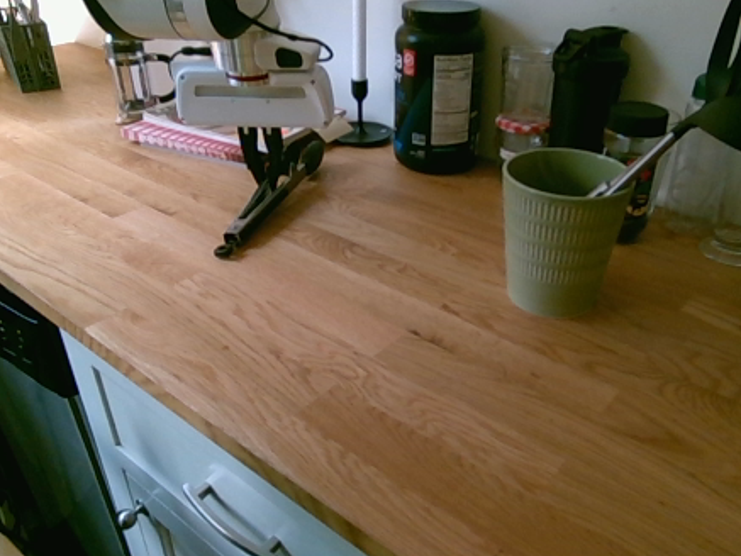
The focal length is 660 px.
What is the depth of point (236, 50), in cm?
76.7
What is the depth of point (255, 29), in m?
0.759
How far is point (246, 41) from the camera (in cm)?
76.2
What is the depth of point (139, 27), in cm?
68.9
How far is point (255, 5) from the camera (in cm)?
69.8
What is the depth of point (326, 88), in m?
0.814
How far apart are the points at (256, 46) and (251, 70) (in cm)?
2.9
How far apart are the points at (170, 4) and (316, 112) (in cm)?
21.9
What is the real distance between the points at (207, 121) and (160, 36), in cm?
16.0
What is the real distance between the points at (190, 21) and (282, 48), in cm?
13.0
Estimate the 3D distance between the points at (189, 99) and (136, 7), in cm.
17.3
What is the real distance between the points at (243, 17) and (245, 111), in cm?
17.0
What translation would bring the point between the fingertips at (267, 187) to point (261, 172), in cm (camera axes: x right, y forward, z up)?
-0.4, -1.7, 1.8
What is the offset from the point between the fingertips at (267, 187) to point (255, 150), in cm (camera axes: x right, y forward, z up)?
-0.8, -4.2, 4.3
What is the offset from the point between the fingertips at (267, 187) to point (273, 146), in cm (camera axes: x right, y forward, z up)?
1.8, -4.8, 4.7
